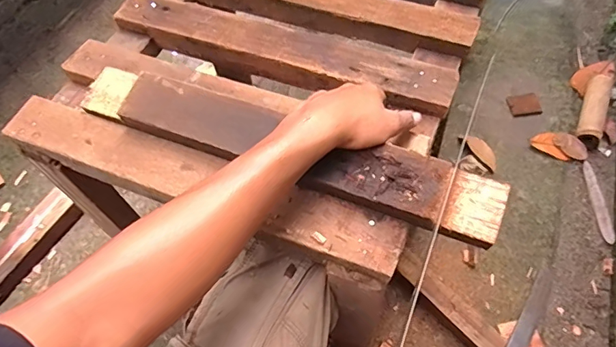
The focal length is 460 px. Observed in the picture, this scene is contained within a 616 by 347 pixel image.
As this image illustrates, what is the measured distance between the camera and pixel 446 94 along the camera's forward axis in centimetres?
52.5

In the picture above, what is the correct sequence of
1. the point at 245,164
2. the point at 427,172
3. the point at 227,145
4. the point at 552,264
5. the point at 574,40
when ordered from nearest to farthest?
the point at 245,164
the point at 427,172
the point at 227,145
the point at 552,264
the point at 574,40

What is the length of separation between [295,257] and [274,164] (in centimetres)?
15.2

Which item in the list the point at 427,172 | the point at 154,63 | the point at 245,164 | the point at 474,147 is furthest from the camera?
the point at 474,147

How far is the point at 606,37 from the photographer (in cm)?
118.5

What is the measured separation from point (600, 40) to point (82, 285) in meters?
1.324

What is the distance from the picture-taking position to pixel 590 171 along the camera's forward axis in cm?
97.1

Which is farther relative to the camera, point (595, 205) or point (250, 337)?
point (595, 205)

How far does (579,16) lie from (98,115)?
4.236 feet

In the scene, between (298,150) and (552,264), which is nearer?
(298,150)

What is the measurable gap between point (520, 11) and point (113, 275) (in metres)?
1.265

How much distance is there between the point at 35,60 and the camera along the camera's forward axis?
121.8cm

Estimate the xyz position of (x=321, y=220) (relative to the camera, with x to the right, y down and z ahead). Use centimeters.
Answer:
(1.3, 4.6, 44.8)

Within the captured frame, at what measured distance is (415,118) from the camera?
19.16 inches

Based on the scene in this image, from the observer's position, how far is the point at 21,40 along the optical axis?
1250 mm

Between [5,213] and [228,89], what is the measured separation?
719 millimetres

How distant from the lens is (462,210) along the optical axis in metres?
0.418

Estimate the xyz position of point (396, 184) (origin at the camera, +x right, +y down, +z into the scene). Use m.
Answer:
(0.081, 0.010, 0.425)

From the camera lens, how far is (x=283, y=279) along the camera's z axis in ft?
1.558

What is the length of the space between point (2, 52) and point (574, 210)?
1436 mm

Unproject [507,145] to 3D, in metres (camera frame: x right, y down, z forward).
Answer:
(0.433, -0.060, 0.999)

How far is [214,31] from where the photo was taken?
1.970 feet
